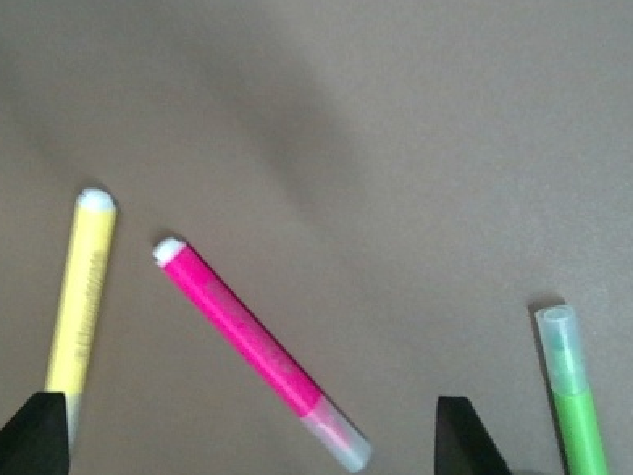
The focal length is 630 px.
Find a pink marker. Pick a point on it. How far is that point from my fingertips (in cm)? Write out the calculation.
Where the fingertips would meet: pixel (253, 432), depth ~ 16.4 cm
Pink marker: pixel (181, 262), depth ~ 26.8 cm
Forward = object depth - fingertip depth = 26.8 - 16.4 = 10.4 cm
Right of the fingertips ~ -3.7 cm
Down from the fingertips ~ -3.4 cm
Distance = sqrt(forward**2 + right**2 + down**2) = sqrt(10.4**2 + (-3.7)**2 + (-3.4)**2) = 11.6 cm
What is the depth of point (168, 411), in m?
0.29
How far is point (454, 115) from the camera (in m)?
0.25
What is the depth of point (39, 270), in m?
0.28
